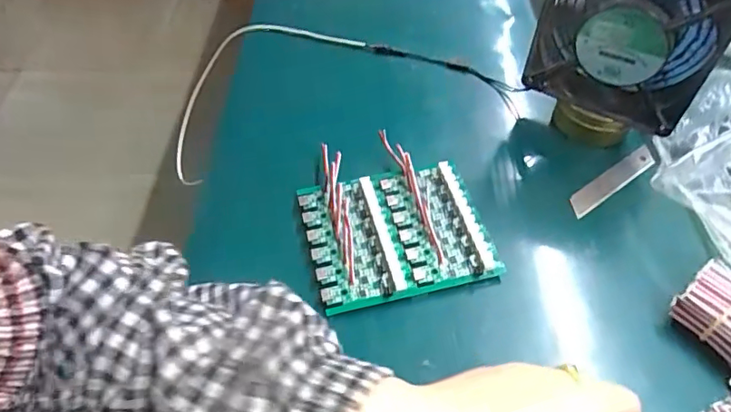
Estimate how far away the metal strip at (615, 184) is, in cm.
42.9
